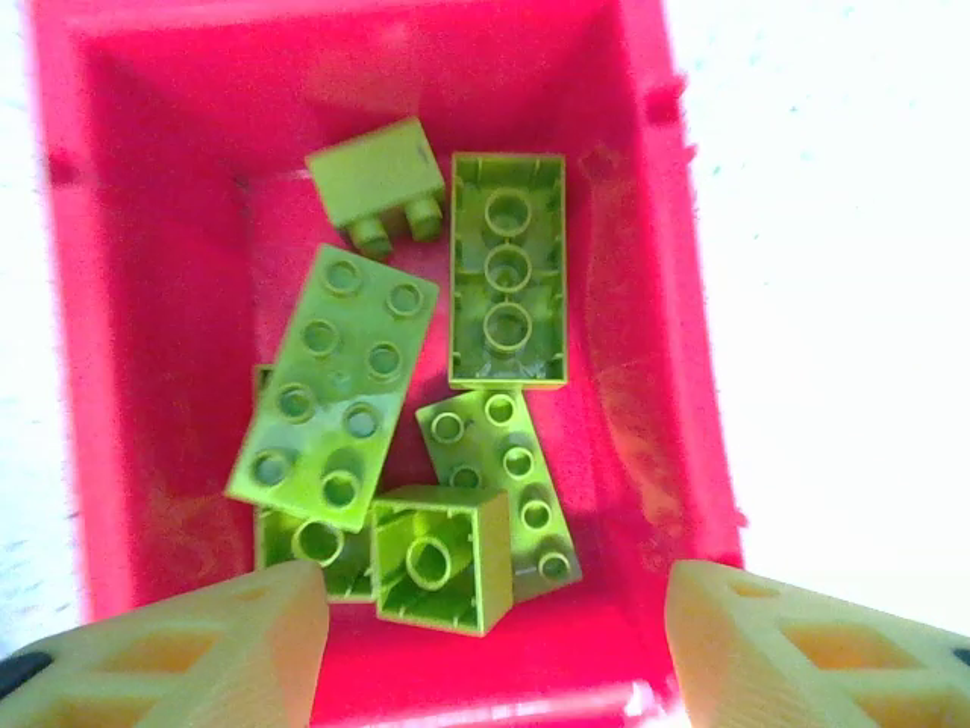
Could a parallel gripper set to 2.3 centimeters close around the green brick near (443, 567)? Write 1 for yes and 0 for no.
0
